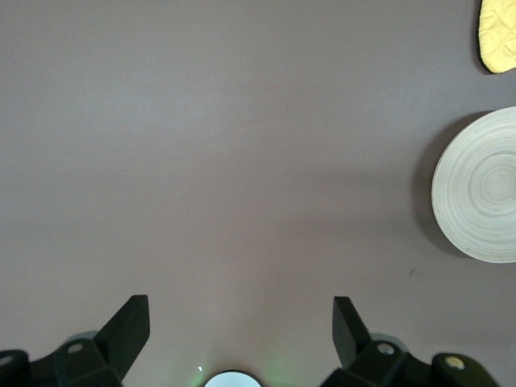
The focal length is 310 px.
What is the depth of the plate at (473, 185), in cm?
60.2
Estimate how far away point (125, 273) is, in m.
0.67
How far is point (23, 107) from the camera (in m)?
0.60
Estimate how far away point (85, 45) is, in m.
0.58
